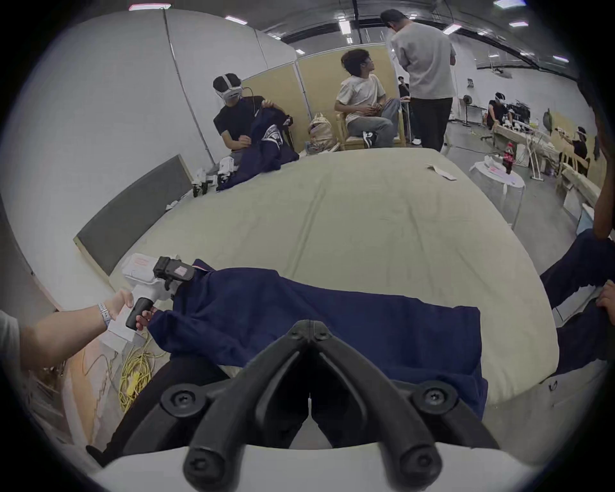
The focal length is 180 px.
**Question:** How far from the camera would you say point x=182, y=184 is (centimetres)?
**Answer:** 137.3 centimetres

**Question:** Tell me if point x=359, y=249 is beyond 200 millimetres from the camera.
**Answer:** Yes

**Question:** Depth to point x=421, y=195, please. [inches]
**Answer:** 18.8 inches

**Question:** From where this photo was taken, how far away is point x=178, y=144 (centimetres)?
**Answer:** 130.0 centimetres

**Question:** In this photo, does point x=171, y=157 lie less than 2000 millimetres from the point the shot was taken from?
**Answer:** Yes

